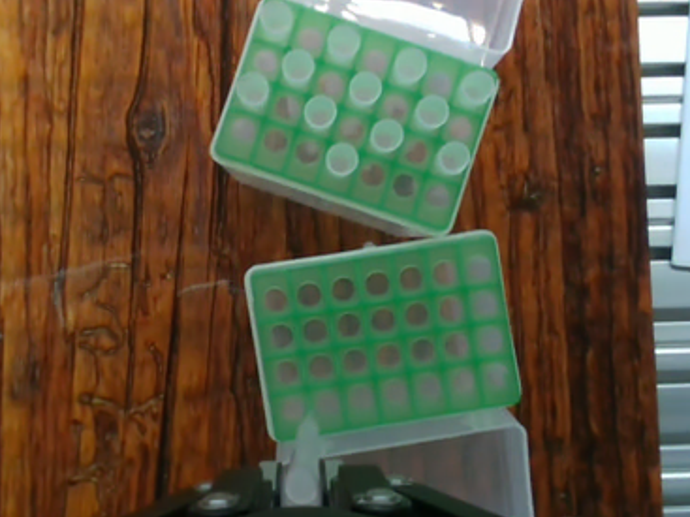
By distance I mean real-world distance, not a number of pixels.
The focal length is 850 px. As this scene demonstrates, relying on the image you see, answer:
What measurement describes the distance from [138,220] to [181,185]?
36 millimetres

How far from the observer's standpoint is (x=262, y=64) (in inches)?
15.94

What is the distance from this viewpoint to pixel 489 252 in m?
0.415

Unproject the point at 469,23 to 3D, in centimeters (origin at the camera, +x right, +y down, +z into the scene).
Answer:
(7.9, -15.0, 54.4)

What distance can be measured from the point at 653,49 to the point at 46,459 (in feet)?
1.540

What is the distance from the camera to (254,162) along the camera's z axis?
0.409m

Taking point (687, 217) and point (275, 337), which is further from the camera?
point (687, 217)

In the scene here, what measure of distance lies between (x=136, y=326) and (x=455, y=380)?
22.3 centimetres

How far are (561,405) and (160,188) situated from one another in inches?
11.50

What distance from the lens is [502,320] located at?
0.415m

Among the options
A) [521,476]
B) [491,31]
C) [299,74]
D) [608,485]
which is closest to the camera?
[299,74]

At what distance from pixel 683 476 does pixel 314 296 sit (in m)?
0.304

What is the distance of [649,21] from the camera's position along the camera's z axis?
1.846 feet

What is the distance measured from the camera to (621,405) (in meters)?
0.558

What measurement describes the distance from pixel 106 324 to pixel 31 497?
0.380ft

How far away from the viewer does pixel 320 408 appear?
410 mm

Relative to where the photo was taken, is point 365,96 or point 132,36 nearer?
point 365,96

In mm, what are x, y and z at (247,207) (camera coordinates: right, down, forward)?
(-63, -33, 541)

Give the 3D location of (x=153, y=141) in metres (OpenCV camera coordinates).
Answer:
(-0.123, -0.075, 0.538)

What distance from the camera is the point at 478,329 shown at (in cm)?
41.4

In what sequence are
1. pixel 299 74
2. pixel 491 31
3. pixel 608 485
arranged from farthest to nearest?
pixel 608 485
pixel 491 31
pixel 299 74

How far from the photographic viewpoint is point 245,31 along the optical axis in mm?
543

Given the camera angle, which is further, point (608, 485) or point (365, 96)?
point (608, 485)
